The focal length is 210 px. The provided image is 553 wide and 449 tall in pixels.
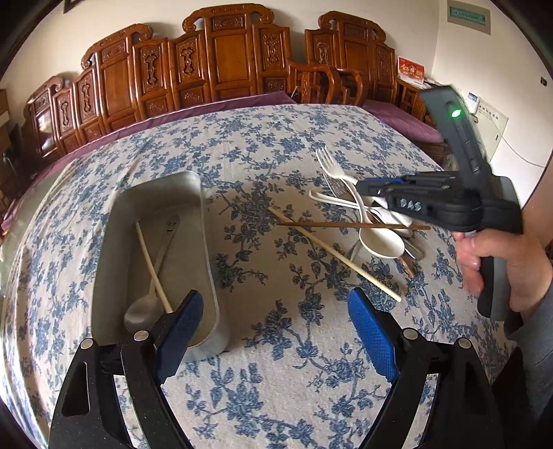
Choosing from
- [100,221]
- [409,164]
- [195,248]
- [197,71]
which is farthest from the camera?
[197,71]

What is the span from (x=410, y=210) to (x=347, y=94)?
34.98 inches

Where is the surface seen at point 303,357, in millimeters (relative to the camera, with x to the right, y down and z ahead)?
(24, 106, 162)

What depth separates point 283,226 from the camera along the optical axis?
0.26m

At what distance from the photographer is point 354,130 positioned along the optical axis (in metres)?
0.46

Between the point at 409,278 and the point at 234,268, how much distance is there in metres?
0.20

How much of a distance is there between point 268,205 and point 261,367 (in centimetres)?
19.7

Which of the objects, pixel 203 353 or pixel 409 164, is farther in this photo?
pixel 409 164

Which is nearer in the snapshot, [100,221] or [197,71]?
[100,221]

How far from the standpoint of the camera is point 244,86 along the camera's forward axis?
98.8cm

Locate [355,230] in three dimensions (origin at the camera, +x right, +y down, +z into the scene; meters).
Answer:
(0.099, -0.006, 0.254)

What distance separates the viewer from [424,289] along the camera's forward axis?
0.20 metres

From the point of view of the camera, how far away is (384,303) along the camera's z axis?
0.627 feet

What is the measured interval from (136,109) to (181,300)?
1279mm

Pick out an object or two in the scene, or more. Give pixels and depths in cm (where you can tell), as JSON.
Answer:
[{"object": "grey metal tray", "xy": [204, 242]}, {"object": "pale chopstick", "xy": [151, 268], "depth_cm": 20.2}, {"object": "metal spoon", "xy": [145, 304], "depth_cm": 16.9}, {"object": "white fork", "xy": [334, 166]}, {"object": "white spoon", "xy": [380, 242], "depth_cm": 22.6}, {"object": "dark chopstick", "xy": [346, 225], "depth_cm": 25.5}]

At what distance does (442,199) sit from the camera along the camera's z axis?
0.11 m

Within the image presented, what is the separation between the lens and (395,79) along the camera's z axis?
3.418 feet

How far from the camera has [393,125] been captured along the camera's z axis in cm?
76.9
